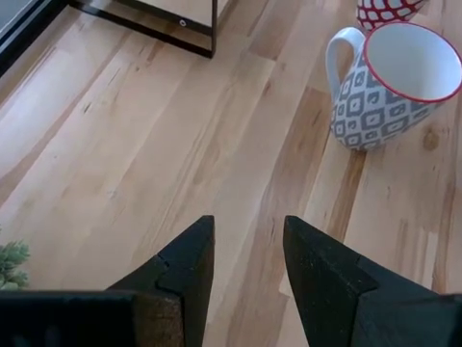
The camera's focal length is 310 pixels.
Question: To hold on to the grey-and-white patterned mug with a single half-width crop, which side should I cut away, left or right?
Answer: Left.

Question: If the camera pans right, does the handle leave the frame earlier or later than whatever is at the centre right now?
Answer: Later.

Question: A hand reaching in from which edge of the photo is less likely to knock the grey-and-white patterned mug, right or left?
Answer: Left.

